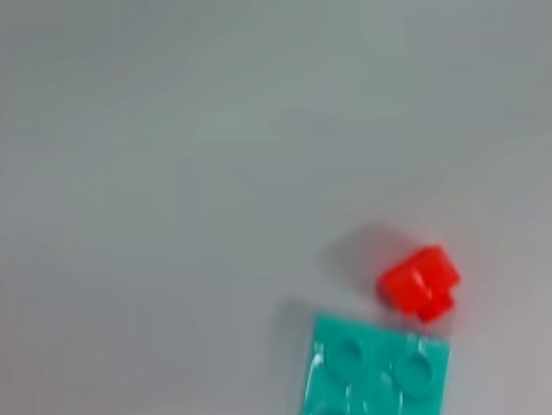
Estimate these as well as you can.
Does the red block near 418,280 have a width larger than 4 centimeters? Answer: No.
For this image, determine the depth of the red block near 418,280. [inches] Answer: Approx. 9 inches.
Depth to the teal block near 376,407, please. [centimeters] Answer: Approx. 21 centimeters.
